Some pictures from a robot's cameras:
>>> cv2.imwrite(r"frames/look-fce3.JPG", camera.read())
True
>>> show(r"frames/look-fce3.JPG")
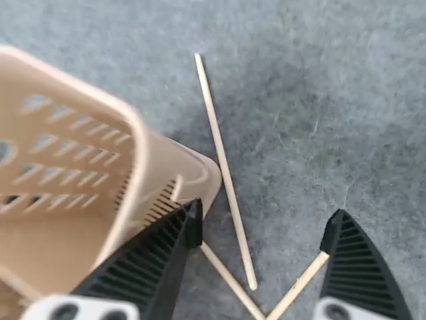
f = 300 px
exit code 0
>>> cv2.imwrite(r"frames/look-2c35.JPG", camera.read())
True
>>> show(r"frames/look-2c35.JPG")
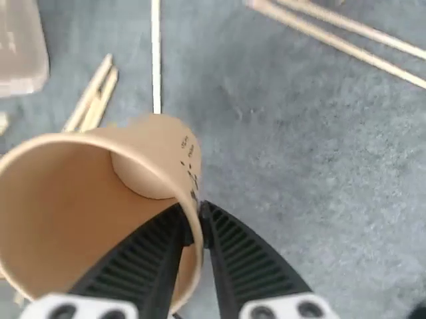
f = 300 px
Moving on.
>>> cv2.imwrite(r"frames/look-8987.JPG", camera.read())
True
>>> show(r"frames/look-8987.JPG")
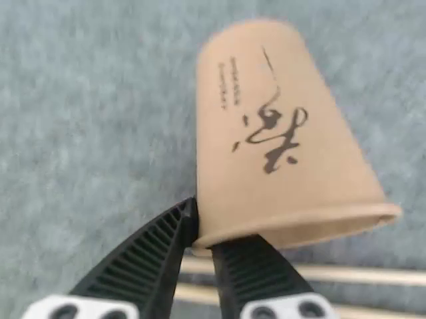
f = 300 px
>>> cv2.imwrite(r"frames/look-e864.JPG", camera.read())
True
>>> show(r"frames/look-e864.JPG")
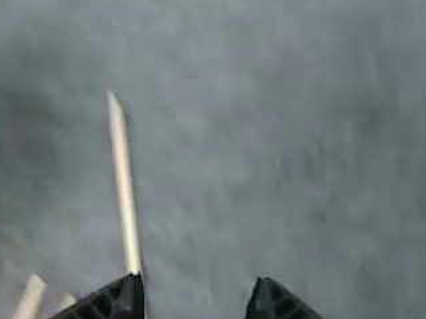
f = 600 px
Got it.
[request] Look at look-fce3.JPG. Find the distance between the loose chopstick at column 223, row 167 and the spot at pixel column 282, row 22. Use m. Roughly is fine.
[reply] 0.13
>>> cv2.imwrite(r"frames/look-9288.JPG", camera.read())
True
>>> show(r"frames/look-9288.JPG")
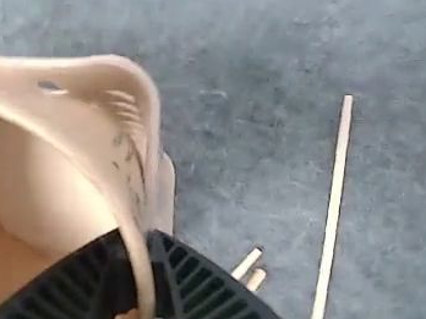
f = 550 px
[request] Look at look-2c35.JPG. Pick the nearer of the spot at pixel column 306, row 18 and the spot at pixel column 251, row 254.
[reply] spot at pixel column 251, row 254
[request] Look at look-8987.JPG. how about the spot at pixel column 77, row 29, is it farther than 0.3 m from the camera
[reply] no
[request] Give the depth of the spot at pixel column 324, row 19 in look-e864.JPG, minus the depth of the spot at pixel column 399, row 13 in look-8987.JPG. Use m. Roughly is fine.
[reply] 0.14
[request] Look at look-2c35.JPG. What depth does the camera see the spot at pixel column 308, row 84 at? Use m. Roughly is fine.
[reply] 0.27
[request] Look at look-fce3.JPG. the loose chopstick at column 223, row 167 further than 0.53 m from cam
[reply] no
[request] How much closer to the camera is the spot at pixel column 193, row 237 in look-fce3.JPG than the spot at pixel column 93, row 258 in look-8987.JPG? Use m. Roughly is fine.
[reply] 0.02
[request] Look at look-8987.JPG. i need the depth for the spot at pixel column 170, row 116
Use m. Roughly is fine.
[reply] 0.17
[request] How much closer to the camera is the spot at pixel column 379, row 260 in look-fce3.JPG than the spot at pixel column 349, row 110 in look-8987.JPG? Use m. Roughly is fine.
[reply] 0.08
